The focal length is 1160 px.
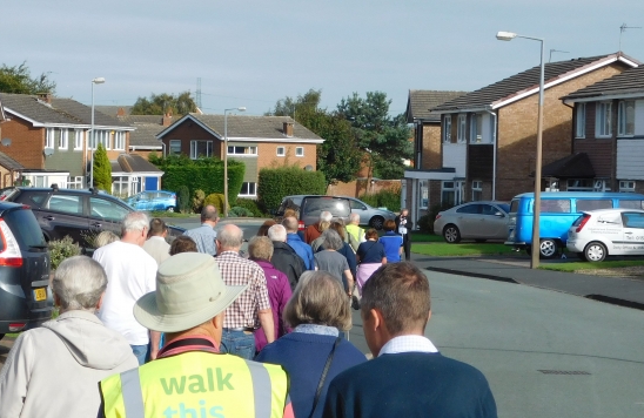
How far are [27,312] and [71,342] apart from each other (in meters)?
8.04

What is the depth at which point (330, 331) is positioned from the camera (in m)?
4.99

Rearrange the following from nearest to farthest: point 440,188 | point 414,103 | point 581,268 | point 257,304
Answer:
point 257,304
point 581,268
point 440,188
point 414,103

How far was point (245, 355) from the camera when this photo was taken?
28.2 feet

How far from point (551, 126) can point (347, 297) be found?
51.0m

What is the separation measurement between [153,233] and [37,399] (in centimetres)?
770

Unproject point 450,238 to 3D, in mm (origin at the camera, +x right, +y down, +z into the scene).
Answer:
(5117, 1194, 46242)

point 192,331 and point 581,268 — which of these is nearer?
point 192,331

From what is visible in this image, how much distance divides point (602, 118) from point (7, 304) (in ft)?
129

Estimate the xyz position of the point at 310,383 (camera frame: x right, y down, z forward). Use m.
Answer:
(-0.05, 0.72, 4.73)

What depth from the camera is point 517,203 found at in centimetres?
4015

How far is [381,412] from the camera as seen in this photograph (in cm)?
364

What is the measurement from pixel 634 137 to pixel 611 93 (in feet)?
6.88

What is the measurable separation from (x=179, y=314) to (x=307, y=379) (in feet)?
3.78

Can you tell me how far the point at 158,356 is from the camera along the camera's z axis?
145 inches

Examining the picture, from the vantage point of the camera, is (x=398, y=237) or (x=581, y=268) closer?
(x=398, y=237)

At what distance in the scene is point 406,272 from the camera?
409 centimetres

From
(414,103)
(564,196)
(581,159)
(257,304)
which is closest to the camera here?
(257,304)

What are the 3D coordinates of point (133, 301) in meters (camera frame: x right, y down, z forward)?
(-1.46, 0.72, 8.93)

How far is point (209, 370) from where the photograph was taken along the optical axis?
3.49 metres

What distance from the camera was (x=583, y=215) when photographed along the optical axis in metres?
35.0

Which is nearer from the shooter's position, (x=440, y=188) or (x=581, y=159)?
(x=581, y=159)
